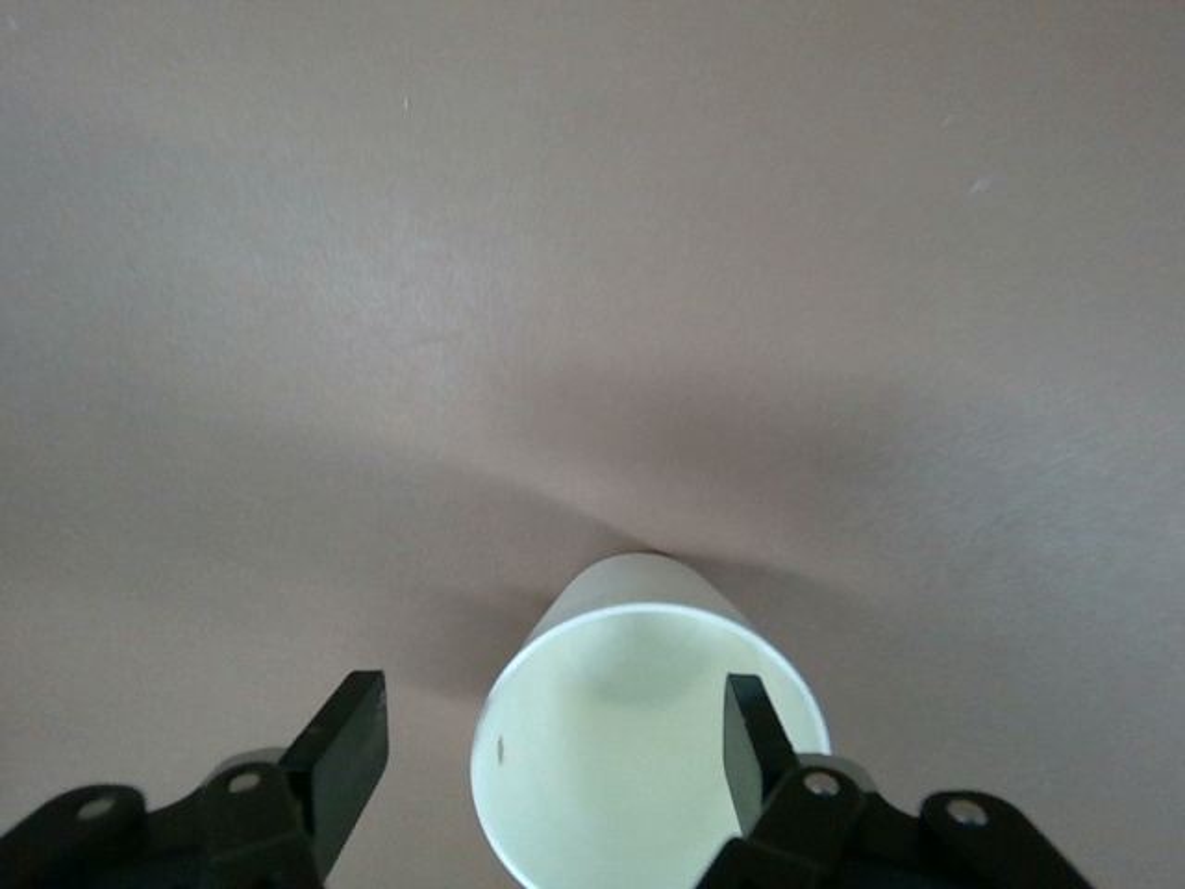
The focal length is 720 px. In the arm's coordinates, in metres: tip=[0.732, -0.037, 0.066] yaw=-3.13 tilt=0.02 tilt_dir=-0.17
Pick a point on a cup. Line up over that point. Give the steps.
Cup: pixel (639, 769)
Spot straight below the gripper: (569, 627)
Error right in the picture ≈ 0.021 m
Error up in the picture ≈ -0.034 m
Picture right, in the arm's axes = (cos(yaw), sin(yaw)) = (cos(-3.13), sin(-3.13)) = (-1.000, -0.012)
Picture up, in the arm's axes = (-sin(yaw), cos(yaw)) = (0.012, -1.000)
Move = error right * picture right + error up * picture up = 0.021 * (-1.000, -0.012) + (-0.034) * (0.012, -1.000) = (-0.021, 0.034) m
Target = tip + move = (0.732, -0.037) + (-0.021, 0.034) = (0.711, -0.003) m
Length of the move = sqrt((-0.021)^2 + 0.034^2) = 0.040 m
Lined up before the move (within 0.02 m)? 0.040 >= 0.02, so no
